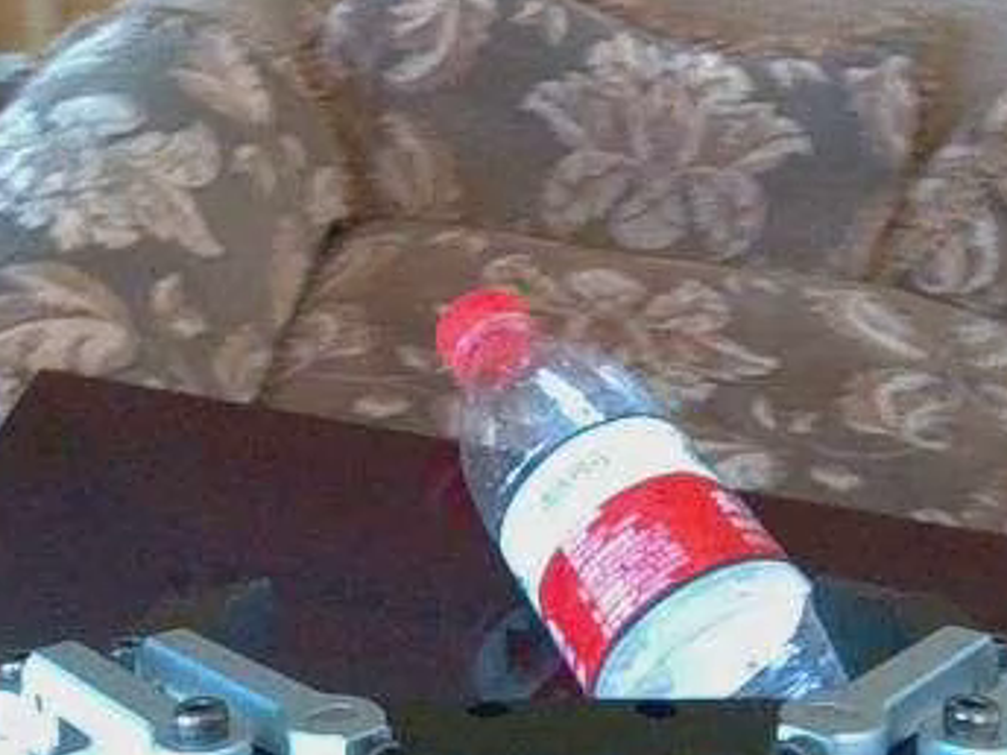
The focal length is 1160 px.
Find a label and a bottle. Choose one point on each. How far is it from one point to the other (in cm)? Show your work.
Label: at (622, 516), depth ~ 29.4 cm
Bottle: at (663, 589), depth ~ 27.7 cm
Gap across the image ~ 1.7 cm
Depth gap = 29.4 - 27.7 = 1.7 cm
Straight-line distance = sqrt(gap across the image**2 + depth gap**2) = sqrt(1.7**2 + 1.7**2) = 2.4 cm
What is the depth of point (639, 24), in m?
1.294
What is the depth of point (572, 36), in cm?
125.2
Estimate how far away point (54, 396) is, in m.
0.387
